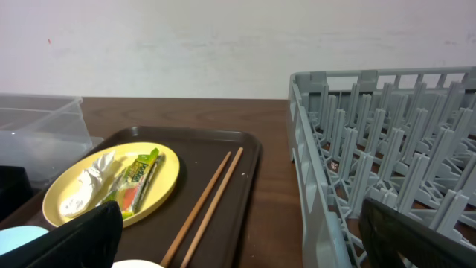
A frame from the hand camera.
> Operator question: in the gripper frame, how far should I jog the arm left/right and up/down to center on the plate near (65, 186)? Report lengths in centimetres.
left: 25.7 cm, down: 15.0 cm
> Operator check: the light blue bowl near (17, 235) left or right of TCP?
left
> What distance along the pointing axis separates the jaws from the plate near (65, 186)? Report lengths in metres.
0.218 m
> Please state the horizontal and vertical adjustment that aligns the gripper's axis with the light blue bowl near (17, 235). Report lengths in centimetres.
left: 22.4 cm, down: 12.7 cm
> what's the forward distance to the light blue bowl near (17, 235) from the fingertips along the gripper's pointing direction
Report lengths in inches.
4.2 in
